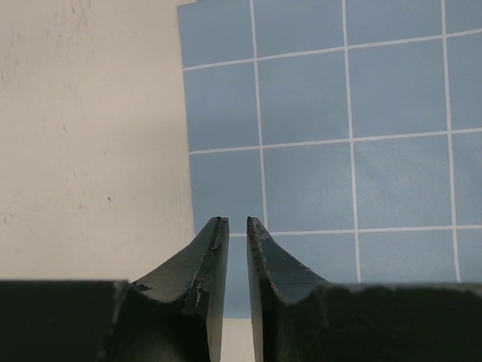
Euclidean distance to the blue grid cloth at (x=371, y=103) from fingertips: 0.205 m
